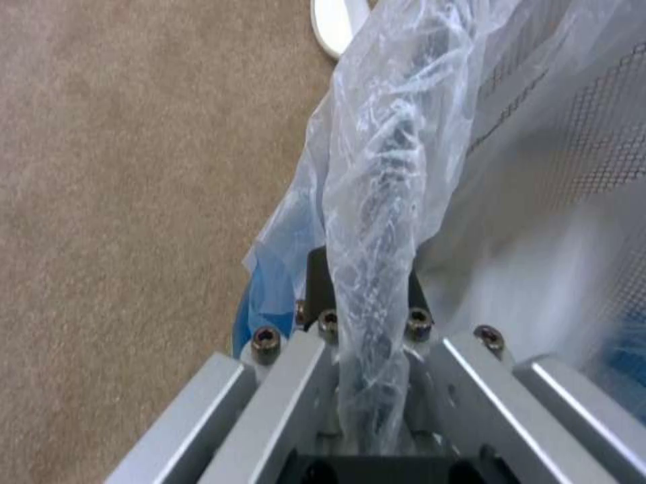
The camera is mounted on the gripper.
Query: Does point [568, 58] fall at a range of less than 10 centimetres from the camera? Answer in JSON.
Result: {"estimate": false}
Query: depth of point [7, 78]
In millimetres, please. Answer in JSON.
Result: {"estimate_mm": 427}
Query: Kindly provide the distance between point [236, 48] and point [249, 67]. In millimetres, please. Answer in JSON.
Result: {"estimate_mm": 34}
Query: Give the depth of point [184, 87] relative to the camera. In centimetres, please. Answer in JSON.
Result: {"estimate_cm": 47.2}
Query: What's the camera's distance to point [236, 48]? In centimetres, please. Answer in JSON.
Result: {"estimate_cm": 51.1}
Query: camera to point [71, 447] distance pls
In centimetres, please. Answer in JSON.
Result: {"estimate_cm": 32.1}
